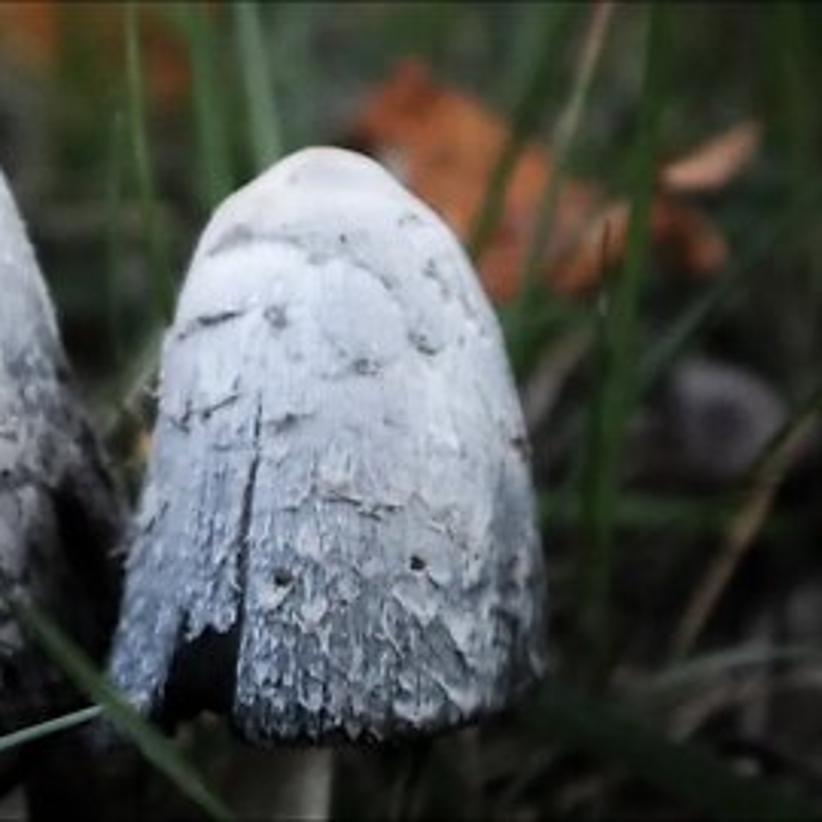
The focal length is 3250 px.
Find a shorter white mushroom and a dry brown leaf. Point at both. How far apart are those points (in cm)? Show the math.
Shorter white mushroom: pixel (330, 479), depth ≈ 32.5 cm
Dry brown leaf: pixel (583, 211), depth ≈ 51.3 cm
Offset across the image ≈ 6.6 cm
Depth offset = 51.3 - 32.5 = 18.8 cm
Distance = √(offset across the image² + depth offset²) = √(6.6² + 18.8²) = 19.9 cm
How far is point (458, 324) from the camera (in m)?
0.33
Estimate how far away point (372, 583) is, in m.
0.33
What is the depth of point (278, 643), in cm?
32.5
